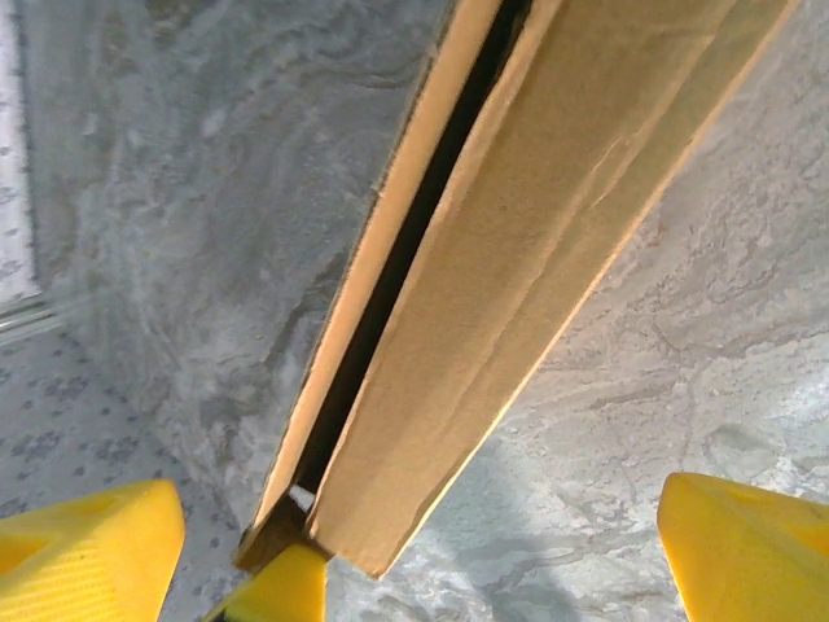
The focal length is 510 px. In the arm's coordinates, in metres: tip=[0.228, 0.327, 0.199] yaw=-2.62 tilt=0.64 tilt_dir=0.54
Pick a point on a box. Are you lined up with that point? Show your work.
Box: at (560, 113)
Where the gripper would land if it went straight down: (522, 394)
Error right in the picture ≈ 0.005 m
Error up in the picture ≈ 0.064 m
Picture right, in the arm's axes = (cos(yaw), sin(yaw)) = (cos(-2.62), sin(-2.62)) = (-0.867, -0.498)
Picture up, in the arm's axes = (-sin(yaw), cos(yaw)) = (0.498, -0.867)
Move = error right × picture right + error up × picture up = 0.005 × (-0.867, -0.498) + 0.064 × (0.498, -0.867) = (0.028, -0.058) m
New position = tip + move = (0.228, 0.327) + (0.028, -0.058) = (0.256, 0.269) m
Distance to move = √(0.028² + (-0.058)²) = 0.064 m
Lined up (within 0.02 m)? 0.064 ≥ 0.02, so no
